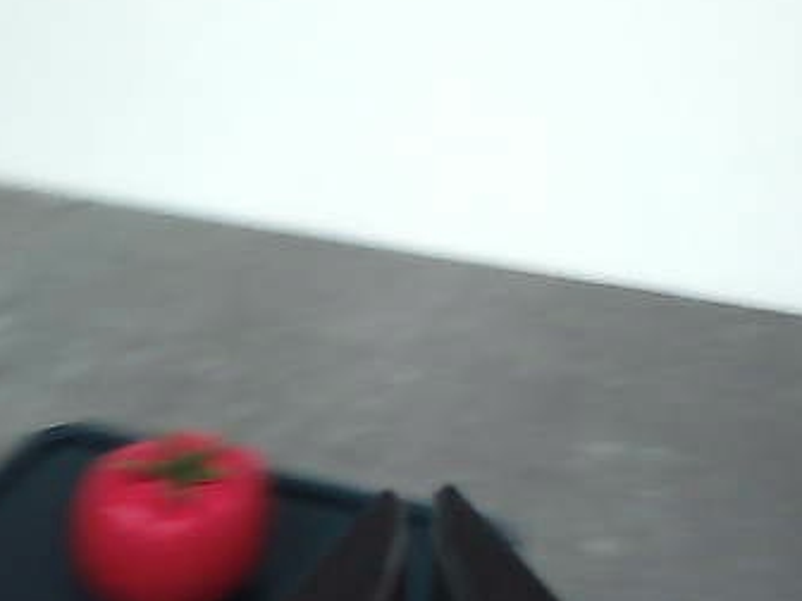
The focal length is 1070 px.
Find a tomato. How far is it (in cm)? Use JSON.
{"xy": [168, 509], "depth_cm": 43.9}
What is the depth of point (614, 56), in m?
0.687
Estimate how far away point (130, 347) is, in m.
0.664
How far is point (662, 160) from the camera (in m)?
0.707
